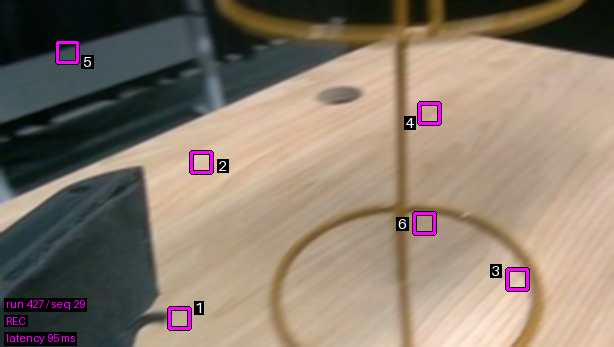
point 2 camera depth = 48.6 cm
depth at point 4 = 51.7 cm
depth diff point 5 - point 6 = 131.9 cm
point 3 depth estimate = 30.8 cm
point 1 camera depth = 32.2 cm
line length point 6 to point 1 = 17.1 cm
